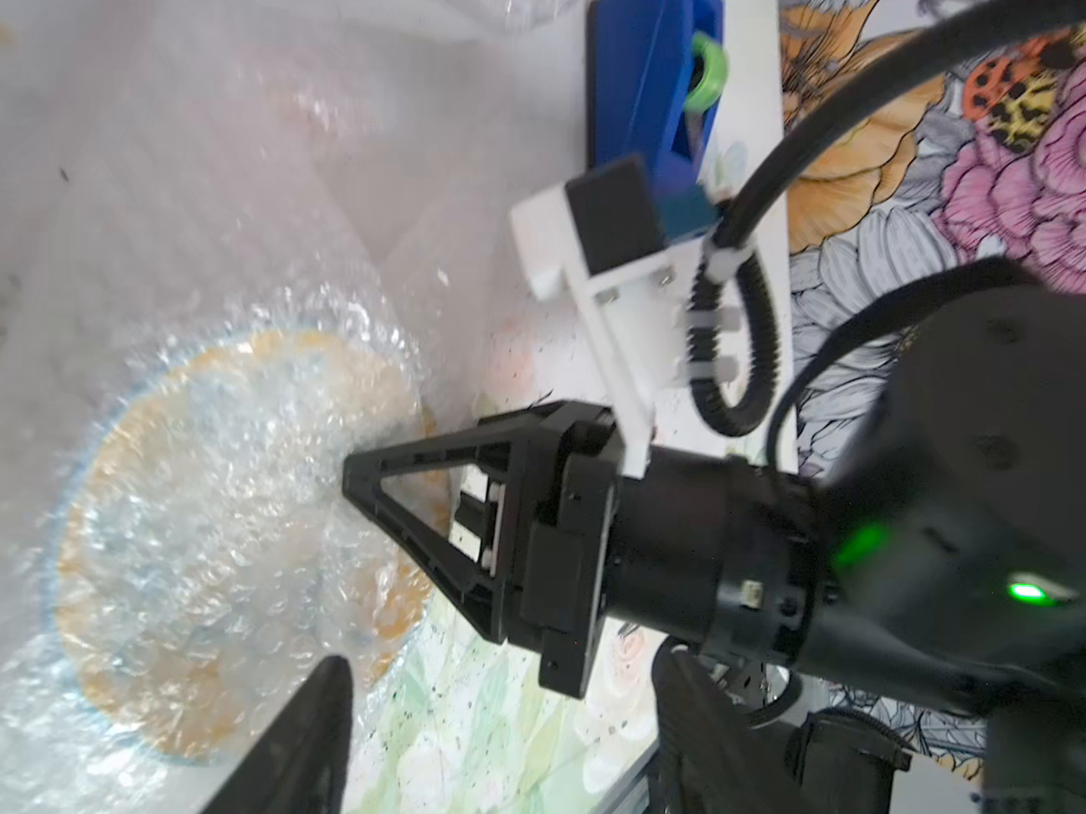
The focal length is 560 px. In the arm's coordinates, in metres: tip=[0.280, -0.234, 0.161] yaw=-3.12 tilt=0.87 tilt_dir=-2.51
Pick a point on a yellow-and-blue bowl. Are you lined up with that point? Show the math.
Yellow-and-blue bowl: pixel (242, 546)
Going straight down, the gripper lands at: (242, 529)
Offset right in the image ≈ 0.000 m
Offset up in the image ≈ -0.005 m
Image right, in the arm's axes = (cos(yaw), sin(yaw)) = (cos(-3.12), sin(-3.12)) = (-1.000, -0.022)
Image up, in the arm's axes = (-sin(yaw), cos(yaw)) = (0.022, -1.000)
Move = offset right × image right + offset up × image up = 0.000 × (-1.000, -0.022) + (-0.005) × (0.022, -1.000) = (0.000, 0.005) m
Goal = tip + move = (0.280, -0.234) + (0.000, 0.005) = (0.280, -0.229) m
Distance to move = √(0.000² + 0.005²) = 0.005 m
Lined up (within 0.02 m)? 0.005 < 0.02, so yes
